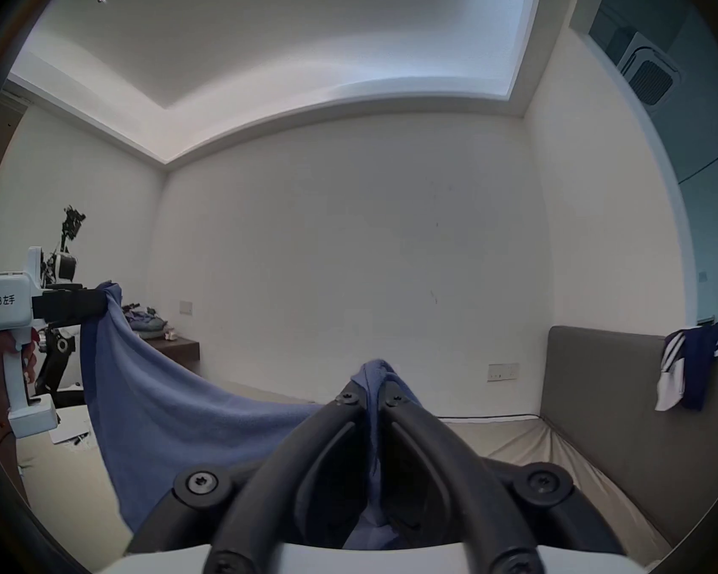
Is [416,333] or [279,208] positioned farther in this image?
[279,208]

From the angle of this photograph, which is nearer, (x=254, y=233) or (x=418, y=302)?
(x=418, y=302)

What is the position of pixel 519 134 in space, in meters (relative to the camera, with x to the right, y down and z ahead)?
(1.036, -0.999, 1.129)

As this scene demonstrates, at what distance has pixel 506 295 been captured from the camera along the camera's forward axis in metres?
1.081

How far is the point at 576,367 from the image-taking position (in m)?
0.688

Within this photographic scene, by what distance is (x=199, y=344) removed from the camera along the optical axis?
151.6 centimetres

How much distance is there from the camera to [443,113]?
1267 mm

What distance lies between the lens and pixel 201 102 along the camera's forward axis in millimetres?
1329

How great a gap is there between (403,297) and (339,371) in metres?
0.525

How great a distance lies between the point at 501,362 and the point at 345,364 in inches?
32.30

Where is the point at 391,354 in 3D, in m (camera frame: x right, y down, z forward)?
(0.166, 0.344, 1.191)

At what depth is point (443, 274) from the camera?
117.3 cm

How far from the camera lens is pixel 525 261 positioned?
1070mm

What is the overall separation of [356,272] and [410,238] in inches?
13.44

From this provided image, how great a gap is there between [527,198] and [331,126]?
137.2 cm

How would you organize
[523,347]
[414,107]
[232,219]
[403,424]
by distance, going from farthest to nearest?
[232,219] → [414,107] → [523,347] → [403,424]

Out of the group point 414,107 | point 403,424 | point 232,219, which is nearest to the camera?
point 403,424

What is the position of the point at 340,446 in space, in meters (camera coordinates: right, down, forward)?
(-0.007, 0.053, 0.069)

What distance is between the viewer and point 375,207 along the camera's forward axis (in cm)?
130.1

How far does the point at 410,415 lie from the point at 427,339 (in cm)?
114.9

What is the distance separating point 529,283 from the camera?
105.4cm

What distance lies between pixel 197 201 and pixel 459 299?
2.125 meters

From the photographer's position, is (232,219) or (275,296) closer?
(275,296)
